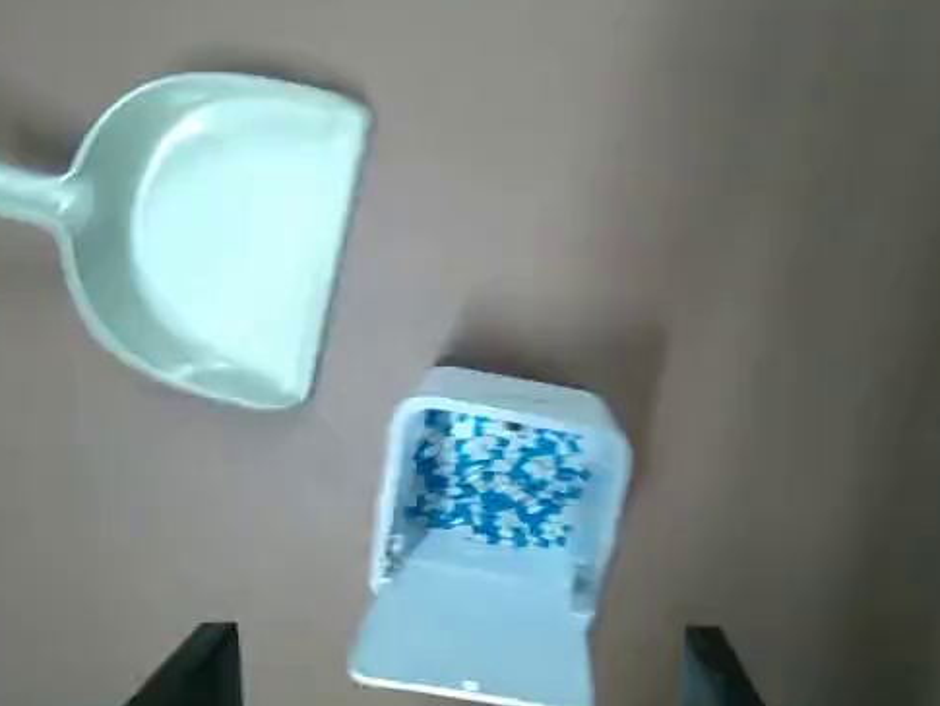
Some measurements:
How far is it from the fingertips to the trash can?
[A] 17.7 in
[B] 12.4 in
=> A
